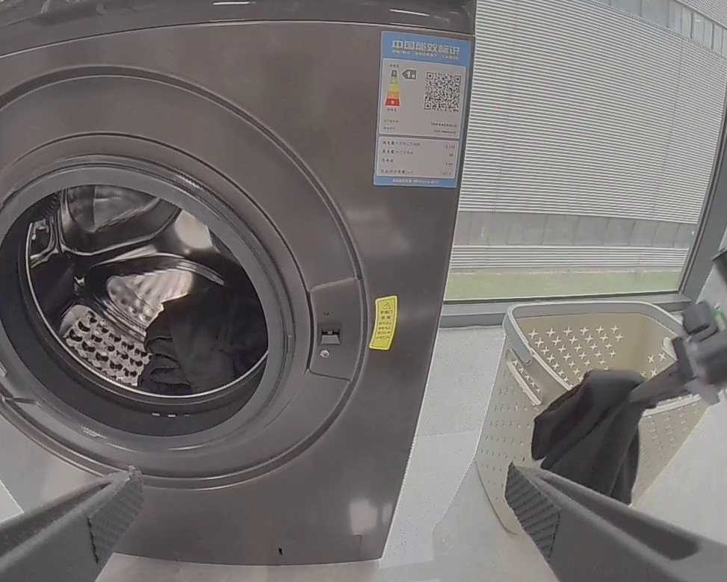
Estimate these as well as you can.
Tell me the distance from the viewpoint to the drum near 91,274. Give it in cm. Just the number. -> 56.9
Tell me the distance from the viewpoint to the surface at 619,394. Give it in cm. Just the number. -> 43.4
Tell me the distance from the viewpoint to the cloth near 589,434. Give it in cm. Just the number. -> 44.2
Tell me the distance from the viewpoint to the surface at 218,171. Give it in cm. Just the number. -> 27.1
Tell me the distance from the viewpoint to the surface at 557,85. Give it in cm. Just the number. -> 104.8
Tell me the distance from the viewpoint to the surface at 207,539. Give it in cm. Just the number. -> 47.8
